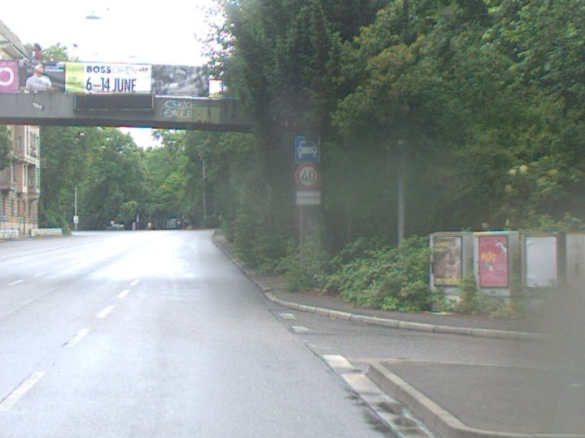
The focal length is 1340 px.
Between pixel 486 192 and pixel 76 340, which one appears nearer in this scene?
pixel 76 340

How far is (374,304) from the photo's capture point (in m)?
25.6

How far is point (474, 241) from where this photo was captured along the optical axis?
24811 mm

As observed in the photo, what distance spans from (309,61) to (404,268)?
721 centimetres

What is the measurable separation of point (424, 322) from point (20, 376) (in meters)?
10.2

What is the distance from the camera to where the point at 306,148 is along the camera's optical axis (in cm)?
3165

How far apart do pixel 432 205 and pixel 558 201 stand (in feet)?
8.83

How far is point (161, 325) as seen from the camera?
21176mm

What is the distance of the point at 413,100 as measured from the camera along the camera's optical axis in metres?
30.0

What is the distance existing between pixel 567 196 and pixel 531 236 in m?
4.64

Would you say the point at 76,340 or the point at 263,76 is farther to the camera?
the point at 263,76

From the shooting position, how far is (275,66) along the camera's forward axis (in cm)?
3208

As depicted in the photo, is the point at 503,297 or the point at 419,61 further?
the point at 419,61

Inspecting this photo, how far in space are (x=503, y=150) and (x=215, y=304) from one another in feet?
23.1

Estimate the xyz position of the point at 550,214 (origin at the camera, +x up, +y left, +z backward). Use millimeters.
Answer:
(83, -5249, -27694)

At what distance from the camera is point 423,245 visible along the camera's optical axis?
27.2 metres

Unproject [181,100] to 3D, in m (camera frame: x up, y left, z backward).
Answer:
(3.60, 3.53, -42.60)

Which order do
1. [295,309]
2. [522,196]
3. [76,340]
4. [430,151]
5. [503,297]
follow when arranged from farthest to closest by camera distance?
1. [430,151]
2. [522,196]
3. [295,309]
4. [503,297]
5. [76,340]

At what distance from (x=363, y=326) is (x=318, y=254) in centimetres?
790

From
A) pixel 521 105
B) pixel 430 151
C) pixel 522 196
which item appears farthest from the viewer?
pixel 521 105

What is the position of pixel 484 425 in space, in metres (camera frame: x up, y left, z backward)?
(-1.46, -1.42, -10.04)

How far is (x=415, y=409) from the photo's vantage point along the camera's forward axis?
1159 centimetres

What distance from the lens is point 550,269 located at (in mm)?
23448
